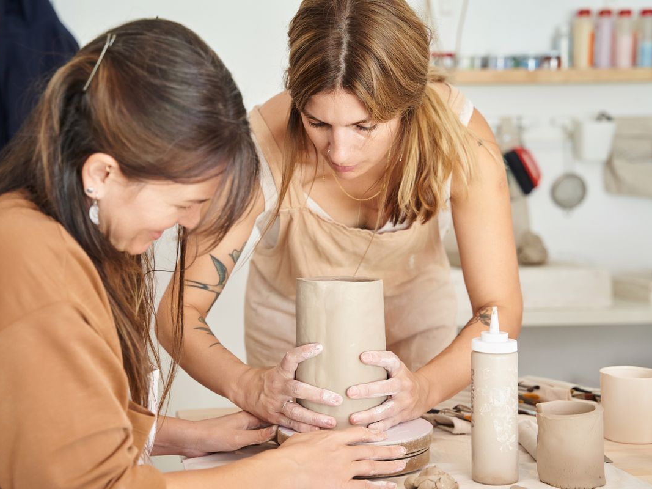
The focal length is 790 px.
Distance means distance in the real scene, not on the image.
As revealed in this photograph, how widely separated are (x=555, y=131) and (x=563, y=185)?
0.22 m

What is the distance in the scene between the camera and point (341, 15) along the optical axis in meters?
1.27

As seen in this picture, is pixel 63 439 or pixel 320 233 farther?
pixel 320 233

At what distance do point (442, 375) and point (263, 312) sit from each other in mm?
526

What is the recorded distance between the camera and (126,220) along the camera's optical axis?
90 cm

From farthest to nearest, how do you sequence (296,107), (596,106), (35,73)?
(596,106), (35,73), (296,107)

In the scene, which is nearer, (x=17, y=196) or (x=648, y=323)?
(x=17, y=196)

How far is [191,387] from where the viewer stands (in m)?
3.07

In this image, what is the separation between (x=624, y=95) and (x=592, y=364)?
1124 millimetres

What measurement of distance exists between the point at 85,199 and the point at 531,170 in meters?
2.52

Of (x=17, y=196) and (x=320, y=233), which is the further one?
(x=320, y=233)

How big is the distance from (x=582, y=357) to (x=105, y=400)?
2849 millimetres

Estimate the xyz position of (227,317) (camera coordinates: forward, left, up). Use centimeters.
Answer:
(313, 40, -29)

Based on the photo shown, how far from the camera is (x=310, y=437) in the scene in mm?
1075

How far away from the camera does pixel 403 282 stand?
1721 millimetres

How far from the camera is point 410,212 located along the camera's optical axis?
1.54m

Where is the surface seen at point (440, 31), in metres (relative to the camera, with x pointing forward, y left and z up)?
(3.15, -0.46, 0.85)

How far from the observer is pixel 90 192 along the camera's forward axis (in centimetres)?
87

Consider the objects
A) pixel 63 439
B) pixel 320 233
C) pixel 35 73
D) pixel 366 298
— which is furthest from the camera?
pixel 35 73

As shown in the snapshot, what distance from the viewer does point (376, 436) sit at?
1118 mm

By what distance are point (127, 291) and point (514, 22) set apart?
2542mm

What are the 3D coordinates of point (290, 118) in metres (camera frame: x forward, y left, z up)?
(1.50, 0.07, 0.24)

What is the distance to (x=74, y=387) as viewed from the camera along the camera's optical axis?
773 millimetres
